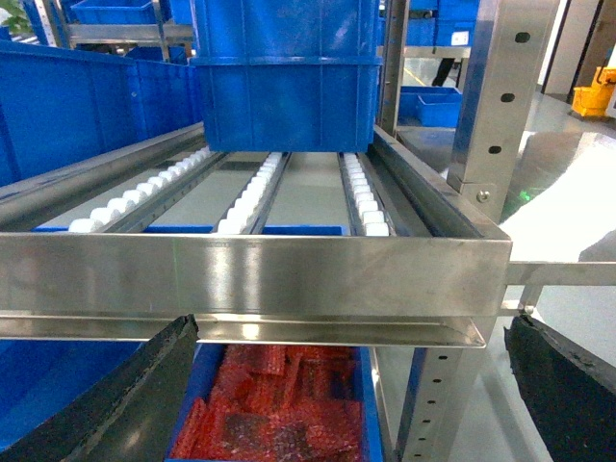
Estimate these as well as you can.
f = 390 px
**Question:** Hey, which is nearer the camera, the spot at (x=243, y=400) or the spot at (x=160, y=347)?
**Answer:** spot at (x=160, y=347)

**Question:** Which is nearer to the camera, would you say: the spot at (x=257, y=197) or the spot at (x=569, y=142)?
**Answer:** spot at (x=257, y=197)

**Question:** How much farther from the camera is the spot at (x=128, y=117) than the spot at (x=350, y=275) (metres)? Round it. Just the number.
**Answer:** 0.44

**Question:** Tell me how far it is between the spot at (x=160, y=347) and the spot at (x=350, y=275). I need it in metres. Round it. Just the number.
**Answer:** 0.21

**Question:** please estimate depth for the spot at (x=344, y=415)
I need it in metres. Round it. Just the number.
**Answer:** 0.70

